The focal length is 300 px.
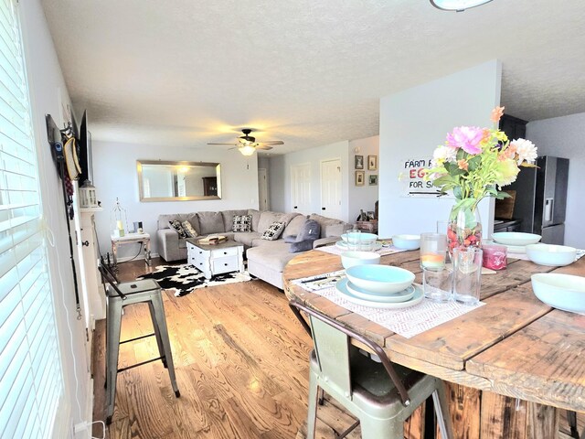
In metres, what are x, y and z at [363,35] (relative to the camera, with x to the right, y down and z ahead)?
(0.46, -1.19, 1.92)

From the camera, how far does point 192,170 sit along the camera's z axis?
6.31 meters

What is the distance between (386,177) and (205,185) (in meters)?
4.34

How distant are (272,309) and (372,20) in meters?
2.61

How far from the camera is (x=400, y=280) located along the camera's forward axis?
1.07 metres

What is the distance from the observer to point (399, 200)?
10.5 feet

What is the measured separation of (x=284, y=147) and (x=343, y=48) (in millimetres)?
4740

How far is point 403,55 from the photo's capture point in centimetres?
222

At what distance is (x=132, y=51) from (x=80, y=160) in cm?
84

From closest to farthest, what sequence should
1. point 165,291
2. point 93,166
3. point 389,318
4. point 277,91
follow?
point 389,318
point 277,91
point 165,291
point 93,166

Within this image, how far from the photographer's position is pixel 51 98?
1.64m

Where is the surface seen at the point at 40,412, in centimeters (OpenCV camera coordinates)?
(-65, 50, 77)

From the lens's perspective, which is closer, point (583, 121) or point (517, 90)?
point (517, 90)

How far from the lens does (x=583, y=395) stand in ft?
2.00

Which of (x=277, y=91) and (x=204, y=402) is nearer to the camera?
(x=204, y=402)

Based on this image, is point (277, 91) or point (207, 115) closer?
point (277, 91)

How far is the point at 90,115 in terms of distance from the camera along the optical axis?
12.1ft

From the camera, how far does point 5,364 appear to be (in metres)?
0.58

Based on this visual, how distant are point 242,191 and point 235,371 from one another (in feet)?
17.2

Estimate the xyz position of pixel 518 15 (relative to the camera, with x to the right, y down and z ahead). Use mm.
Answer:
(1315, -1188, 1729)

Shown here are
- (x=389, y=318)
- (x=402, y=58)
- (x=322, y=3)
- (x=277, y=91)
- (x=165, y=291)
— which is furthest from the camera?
(x=165, y=291)

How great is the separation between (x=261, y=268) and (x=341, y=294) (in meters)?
2.87

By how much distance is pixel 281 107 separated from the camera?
348 cm
